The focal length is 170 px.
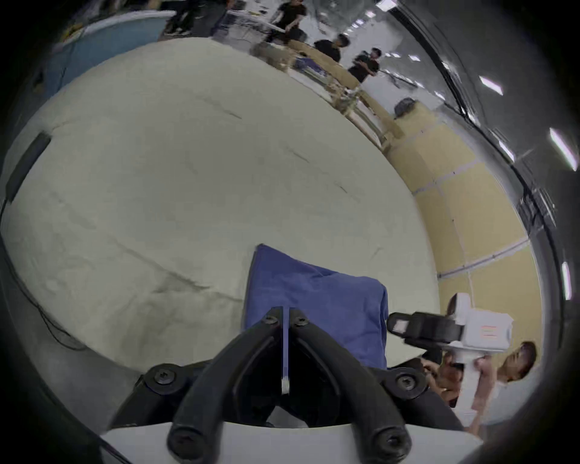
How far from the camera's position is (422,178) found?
1.557 meters

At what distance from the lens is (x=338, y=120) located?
0.714 metres

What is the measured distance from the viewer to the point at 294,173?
0.345m

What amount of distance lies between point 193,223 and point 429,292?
104.5 centimetres

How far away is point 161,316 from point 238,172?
23.6cm

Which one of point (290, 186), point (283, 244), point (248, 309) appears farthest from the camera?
point (290, 186)

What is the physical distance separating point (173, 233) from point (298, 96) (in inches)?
28.31

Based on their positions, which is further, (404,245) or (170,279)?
(404,245)

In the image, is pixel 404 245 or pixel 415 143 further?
pixel 415 143

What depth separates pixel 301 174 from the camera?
1.168 ft

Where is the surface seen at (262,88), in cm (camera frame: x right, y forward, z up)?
(-9.0, 43.0, 47.3)

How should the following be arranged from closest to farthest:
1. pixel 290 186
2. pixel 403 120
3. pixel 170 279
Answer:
pixel 170 279 < pixel 290 186 < pixel 403 120

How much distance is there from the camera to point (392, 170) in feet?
3.273

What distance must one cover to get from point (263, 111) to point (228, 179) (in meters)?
0.270

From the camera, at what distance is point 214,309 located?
0.176 meters

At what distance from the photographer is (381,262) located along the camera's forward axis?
1.420ft

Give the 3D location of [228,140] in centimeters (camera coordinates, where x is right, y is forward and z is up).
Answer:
(-11.4, 27.5, 17.1)

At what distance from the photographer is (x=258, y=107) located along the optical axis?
370 mm

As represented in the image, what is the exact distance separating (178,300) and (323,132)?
1.995ft

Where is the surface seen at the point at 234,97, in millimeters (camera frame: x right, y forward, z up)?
(-141, 333, 344)

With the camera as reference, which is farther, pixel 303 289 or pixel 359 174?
pixel 359 174

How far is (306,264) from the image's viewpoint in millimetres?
253

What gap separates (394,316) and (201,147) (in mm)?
409
